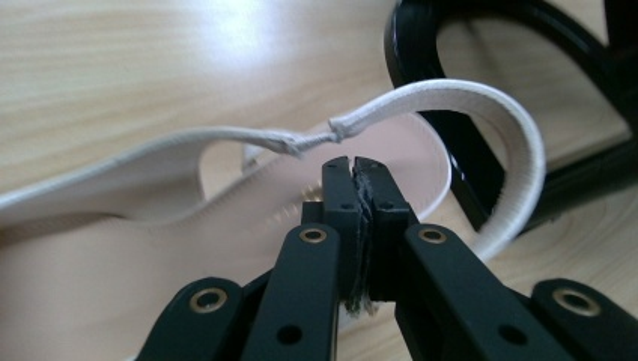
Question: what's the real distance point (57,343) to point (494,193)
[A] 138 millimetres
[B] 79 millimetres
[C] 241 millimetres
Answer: C

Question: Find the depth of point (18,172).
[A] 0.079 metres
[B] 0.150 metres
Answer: B

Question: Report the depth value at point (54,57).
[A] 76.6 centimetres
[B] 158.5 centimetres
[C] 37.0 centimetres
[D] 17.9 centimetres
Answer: D

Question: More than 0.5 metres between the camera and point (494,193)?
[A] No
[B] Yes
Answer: A

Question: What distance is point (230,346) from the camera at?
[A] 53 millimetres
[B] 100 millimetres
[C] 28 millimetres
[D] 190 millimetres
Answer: A

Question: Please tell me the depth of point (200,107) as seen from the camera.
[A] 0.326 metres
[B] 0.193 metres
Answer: B

